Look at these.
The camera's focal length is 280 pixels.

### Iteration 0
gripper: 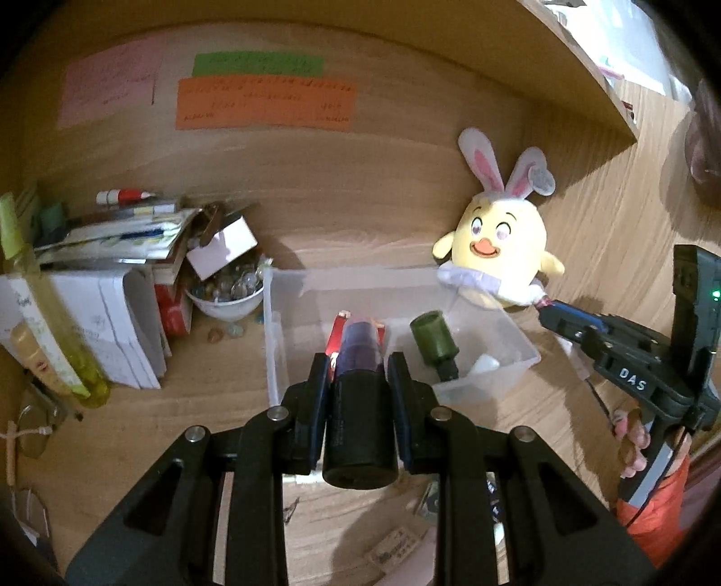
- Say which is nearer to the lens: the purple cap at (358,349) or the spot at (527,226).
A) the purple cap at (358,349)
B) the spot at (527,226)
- A) the purple cap at (358,349)

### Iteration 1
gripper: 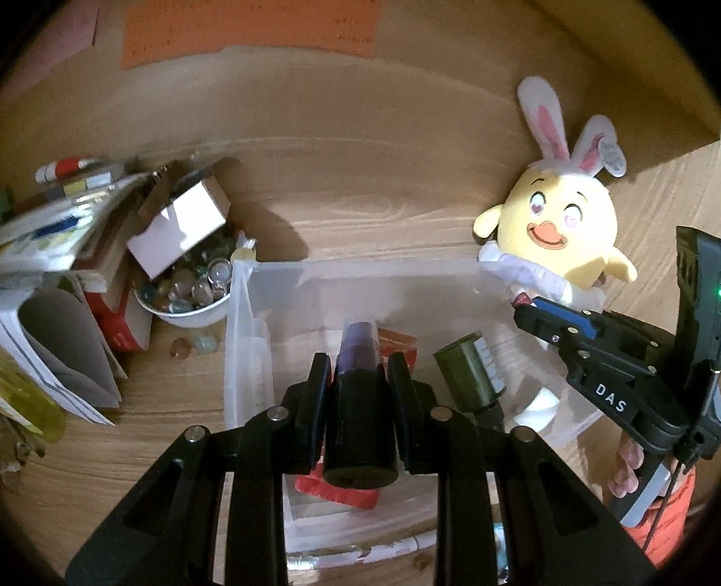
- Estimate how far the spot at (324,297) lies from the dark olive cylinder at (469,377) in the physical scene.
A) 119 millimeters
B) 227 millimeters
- A) 119 millimeters

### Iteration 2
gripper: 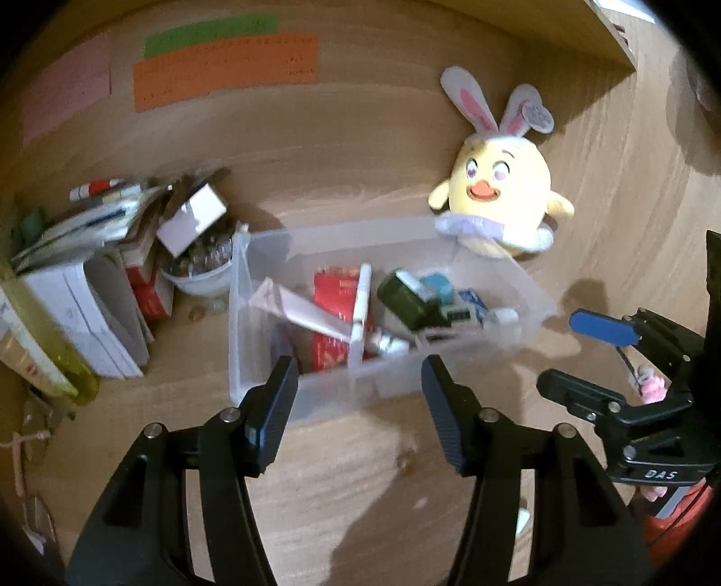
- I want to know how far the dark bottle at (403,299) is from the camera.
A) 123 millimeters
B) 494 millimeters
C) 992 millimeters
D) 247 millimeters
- D) 247 millimeters
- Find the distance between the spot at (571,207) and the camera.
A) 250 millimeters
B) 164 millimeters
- A) 250 millimeters
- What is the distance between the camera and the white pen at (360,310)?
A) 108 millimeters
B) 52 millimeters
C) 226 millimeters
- C) 226 millimeters
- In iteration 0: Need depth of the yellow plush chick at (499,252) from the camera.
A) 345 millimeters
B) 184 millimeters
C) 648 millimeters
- A) 345 millimeters
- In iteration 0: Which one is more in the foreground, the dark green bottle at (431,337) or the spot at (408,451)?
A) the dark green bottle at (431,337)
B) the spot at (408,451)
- B) the spot at (408,451)
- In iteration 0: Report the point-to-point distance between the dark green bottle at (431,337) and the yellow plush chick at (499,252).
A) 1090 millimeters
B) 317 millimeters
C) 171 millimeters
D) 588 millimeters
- C) 171 millimeters
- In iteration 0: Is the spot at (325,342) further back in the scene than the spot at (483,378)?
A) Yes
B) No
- A) Yes
